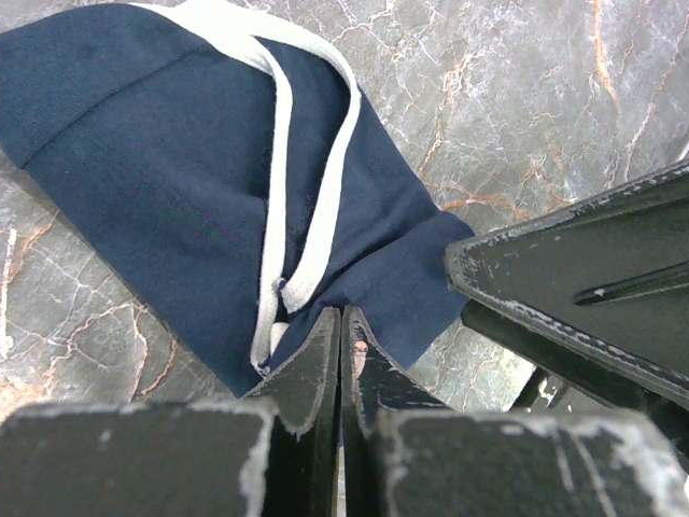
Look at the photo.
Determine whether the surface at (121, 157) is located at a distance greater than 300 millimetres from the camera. No.
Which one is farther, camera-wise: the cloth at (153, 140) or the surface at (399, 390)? The cloth at (153, 140) is the farther one.
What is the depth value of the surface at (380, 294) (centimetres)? Approximately 15.3 centimetres.
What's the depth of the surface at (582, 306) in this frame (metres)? About 0.115 metres.
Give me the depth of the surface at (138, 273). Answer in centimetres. Around 13.5 centimetres.
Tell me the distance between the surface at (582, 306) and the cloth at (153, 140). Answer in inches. About 5.0 inches, straight-line.
